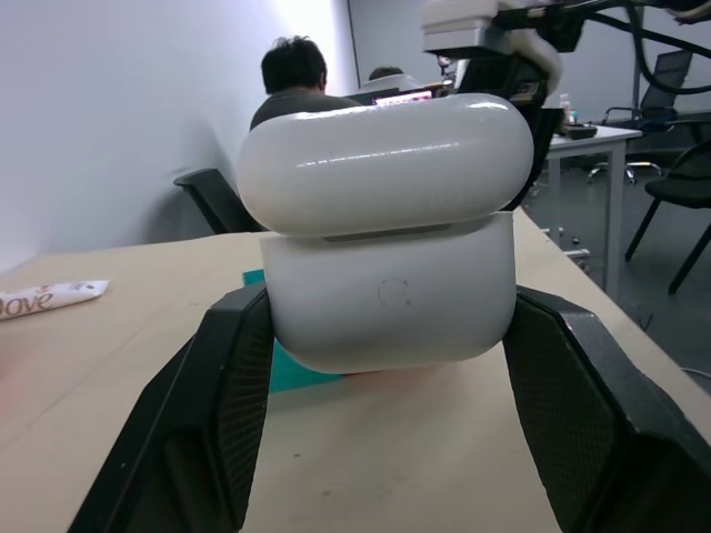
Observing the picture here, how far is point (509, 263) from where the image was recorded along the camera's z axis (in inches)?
3.44

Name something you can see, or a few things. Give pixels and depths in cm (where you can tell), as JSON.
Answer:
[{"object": "case", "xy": [382, 254], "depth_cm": 8.4}, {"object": "person", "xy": [291, 82]}]

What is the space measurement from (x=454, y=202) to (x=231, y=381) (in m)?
0.049

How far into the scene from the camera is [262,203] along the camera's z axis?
81mm

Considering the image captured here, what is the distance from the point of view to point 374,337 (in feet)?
0.284

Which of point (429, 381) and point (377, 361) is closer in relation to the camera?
point (377, 361)

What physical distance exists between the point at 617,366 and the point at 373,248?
4.5 cm

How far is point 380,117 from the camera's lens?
0.081 metres

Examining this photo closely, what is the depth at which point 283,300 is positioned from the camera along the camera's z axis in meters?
0.087

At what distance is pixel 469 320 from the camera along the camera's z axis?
0.085 meters

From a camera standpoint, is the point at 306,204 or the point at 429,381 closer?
the point at 306,204

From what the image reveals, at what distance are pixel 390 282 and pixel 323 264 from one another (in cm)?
1.3

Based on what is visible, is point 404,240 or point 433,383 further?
point 433,383

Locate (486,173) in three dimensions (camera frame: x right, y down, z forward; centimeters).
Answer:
(2.3, -1.7, 7.8)

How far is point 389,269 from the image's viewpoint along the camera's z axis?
0.084 metres

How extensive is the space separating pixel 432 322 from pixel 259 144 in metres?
0.047

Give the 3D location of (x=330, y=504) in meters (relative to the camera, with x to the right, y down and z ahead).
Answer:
(-0.011, 0.102, 0.186)

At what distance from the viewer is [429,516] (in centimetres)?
17.0
